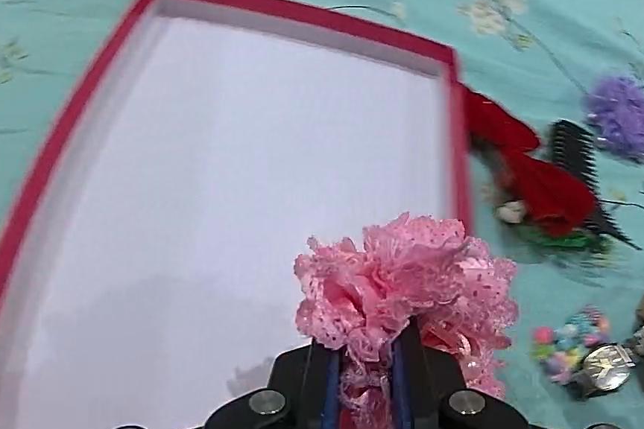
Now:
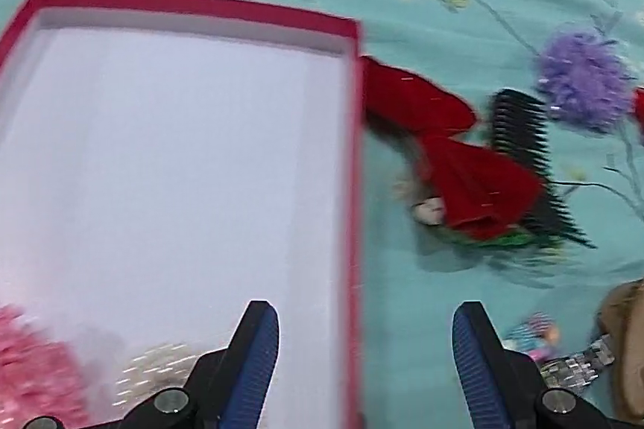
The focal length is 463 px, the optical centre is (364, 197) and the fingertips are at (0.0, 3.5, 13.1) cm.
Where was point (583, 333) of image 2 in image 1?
[627, 324]
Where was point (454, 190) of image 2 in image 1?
[537, 193]
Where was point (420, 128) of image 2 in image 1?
[502, 143]
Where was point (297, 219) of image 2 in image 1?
[404, 209]
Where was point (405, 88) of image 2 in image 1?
[486, 110]
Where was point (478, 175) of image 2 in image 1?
[550, 185]
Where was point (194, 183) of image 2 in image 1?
[311, 171]
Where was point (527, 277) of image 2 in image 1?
[582, 276]
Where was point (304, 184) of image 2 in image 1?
[409, 181]
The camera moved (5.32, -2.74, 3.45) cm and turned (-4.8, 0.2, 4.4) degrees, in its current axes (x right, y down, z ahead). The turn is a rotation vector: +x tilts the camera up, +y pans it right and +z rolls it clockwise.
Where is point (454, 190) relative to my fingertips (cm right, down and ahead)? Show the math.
Same point in image 1: (537, 193)
Lens distortion: too large to triangulate
Depth ≈ 21.4 cm
Right of the camera = (x − centre x) × depth ÷ focal length = (454 − 364) × 21.4 ÷ 463 = 4.2 cm
Down from the camera = (y − centre y) × depth ÷ focal length = (190 − 197) × 21.4 ÷ 463 = -0.3 cm
Offset = (right, down, depth) − fingertips = (4.2, -0.3, 21.4) − (0.0, 3.5, 13.1) = (4.2, -3.8, 8.3) cm
Is that point where the fingertips would close? no
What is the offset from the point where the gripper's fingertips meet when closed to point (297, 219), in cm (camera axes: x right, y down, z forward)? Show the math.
Same point in image 1: (404, 209)
Lens distortion: small
Corrected for the turn = (404, 209) rotated by (4.8, -0.2, -4.4) degrees = (402, 167)
Parallax in x = 402 − 297 = 105 px
Pixels from centre = 402 − 364 = 38 px
Depth = (focal length × move right − pixels from centre × move ahead) ÷ parallax = (463 × 5.32 − 38 × 3.45) ÷ 105 = (2463.16 − 131.1) ÷ 105 = 2332.06 ÷ 105 = 22.2 cm
Right of the camera = (x − centre x) × depth ÷ focal length = (297 − 364) × 22.2 ÷ 463 = -3.2 cm
Down from the camera = (y − centre y) × depth ÷ focal length = (219 − 197) × 22.2 ÷ 463 = 1.1 cm
Offset = (right, down, depth) − fingertips = (-3.2, 1.1, 22.2) − (0.0, 3.5, 13.1) = (-3.2, -2.4, 9.1) cm
Is that point where the fingertips would close? no
